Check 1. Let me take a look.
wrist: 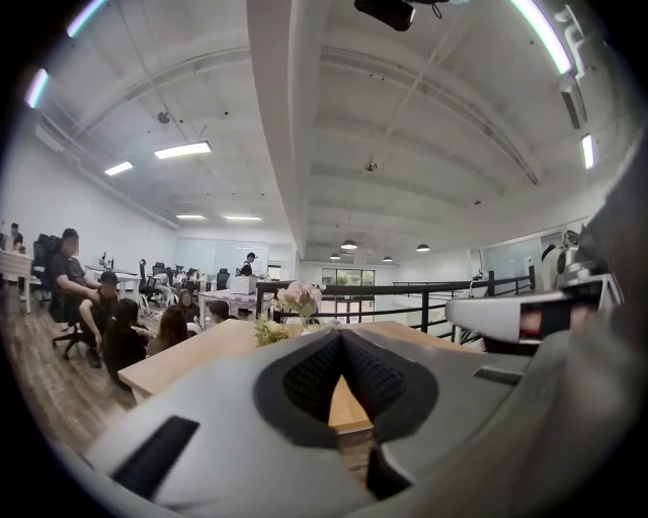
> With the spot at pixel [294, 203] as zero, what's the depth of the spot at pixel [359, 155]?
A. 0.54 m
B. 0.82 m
A. 0.54 m
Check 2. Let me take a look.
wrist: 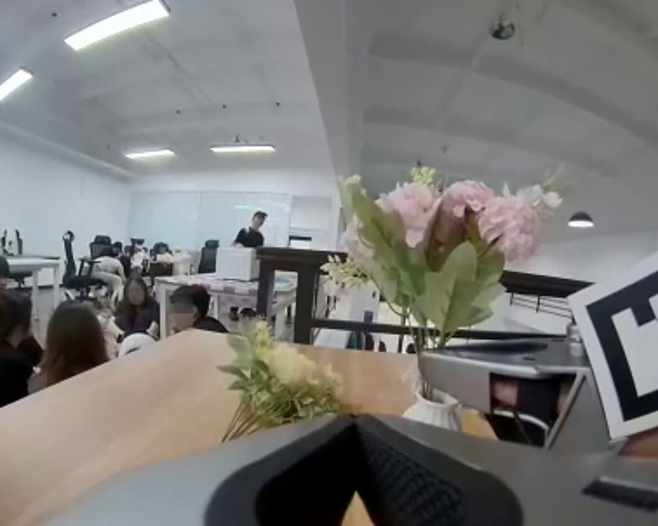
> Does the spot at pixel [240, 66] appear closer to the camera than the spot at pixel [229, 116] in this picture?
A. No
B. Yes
B. Yes
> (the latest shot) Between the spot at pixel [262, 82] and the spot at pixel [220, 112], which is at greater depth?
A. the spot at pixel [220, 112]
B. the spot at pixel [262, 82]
A. the spot at pixel [220, 112]
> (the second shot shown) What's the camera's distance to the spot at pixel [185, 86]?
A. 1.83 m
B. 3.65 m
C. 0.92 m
B. 3.65 m
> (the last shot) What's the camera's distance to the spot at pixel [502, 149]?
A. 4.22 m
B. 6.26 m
A. 4.22 m
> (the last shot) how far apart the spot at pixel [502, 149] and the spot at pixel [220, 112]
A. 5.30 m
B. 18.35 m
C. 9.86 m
A. 5.30 m
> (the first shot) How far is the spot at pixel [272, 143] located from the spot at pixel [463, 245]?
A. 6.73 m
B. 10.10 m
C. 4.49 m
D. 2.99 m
A. 6.73 m
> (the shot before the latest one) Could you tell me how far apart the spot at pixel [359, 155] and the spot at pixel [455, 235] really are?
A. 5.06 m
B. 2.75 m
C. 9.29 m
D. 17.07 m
A. 5.06 m
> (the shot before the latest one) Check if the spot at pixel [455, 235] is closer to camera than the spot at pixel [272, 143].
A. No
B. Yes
A. No
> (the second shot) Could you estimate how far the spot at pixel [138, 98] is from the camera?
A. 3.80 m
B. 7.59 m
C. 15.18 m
A. 3.80 m
